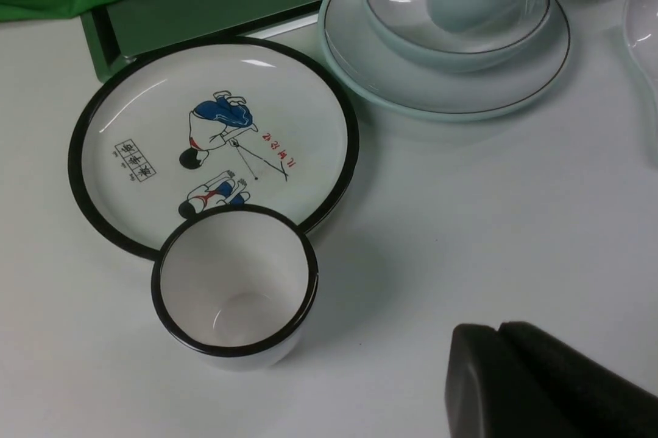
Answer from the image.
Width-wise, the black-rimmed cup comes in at 7.4 cm.
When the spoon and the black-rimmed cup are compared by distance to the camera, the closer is the black-rimmed cup.
